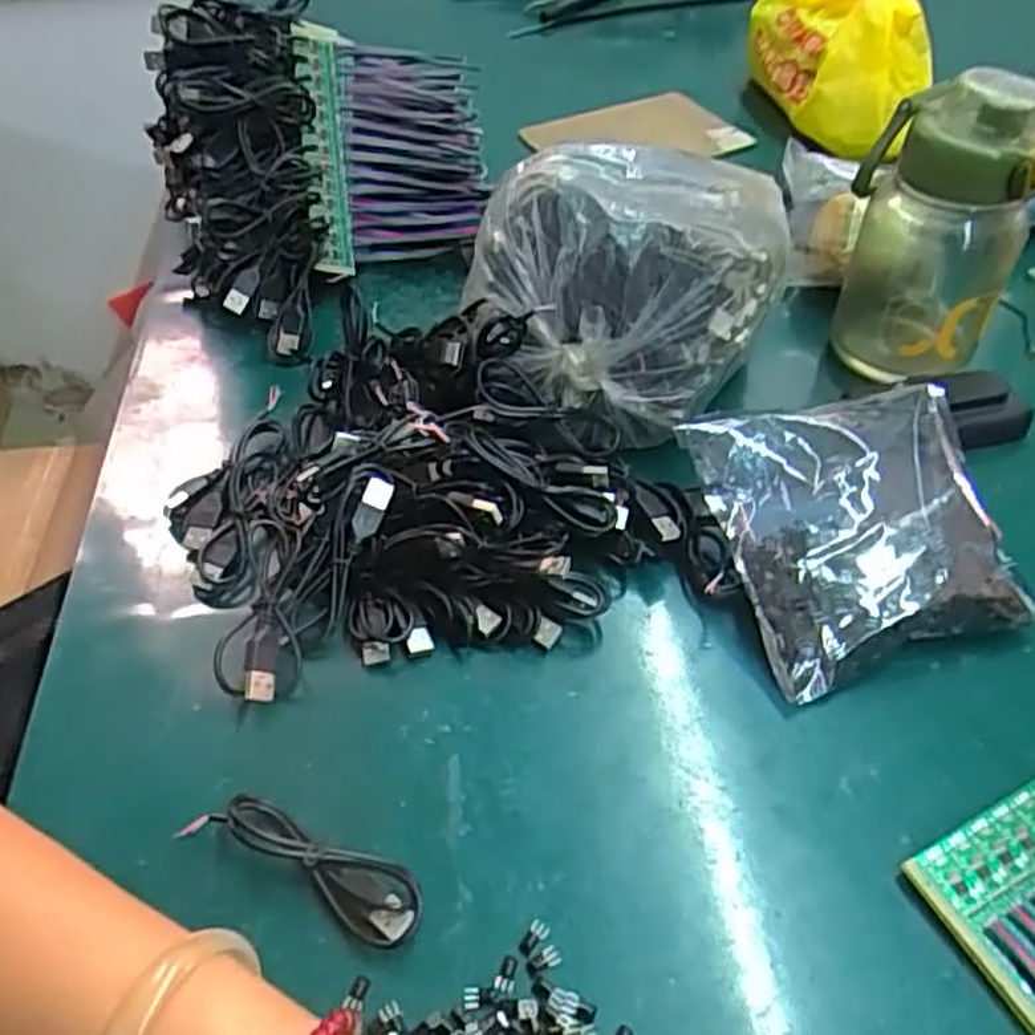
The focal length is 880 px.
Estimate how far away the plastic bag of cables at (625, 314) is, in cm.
50.4
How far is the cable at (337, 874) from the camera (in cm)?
33.9
